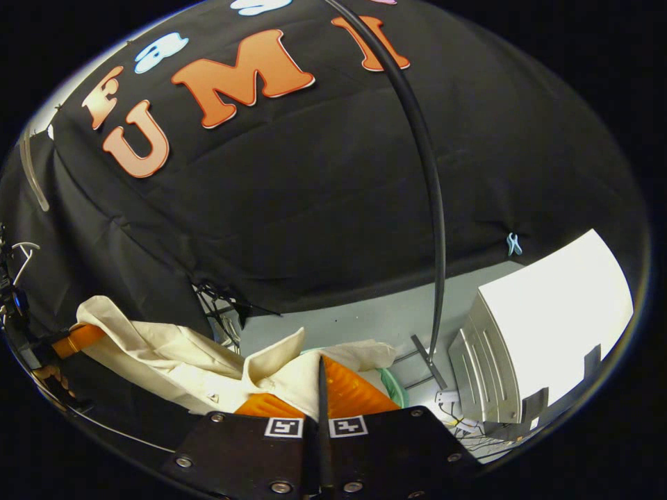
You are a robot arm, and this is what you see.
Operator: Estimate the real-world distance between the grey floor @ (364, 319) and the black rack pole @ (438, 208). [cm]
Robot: Approximately 91.6 cm.
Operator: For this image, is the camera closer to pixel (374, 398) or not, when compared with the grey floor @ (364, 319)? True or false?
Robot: true
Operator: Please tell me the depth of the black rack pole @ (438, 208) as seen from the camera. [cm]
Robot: Roughly 27.5 cm from the viewpoint.
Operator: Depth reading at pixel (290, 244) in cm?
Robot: Around 85.4 cm.
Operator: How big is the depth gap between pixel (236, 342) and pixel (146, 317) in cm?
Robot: About 41.7 cm further away.
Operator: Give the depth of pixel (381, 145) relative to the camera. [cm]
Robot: Its depth is about 62.3 cm.
